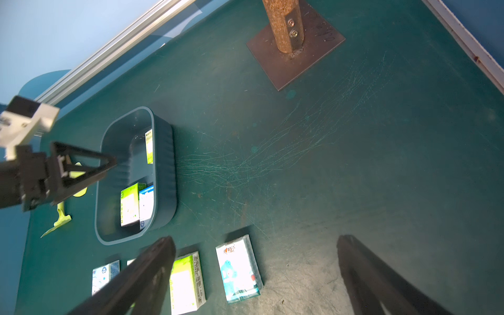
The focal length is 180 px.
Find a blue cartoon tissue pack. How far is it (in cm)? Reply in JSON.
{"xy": [240, 274], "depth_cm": 26.7}
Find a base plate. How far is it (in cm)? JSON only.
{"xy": [284, 67], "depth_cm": 35.3}
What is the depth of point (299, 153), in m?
0.304
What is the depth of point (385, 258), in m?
0.230
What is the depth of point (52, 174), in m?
0.229
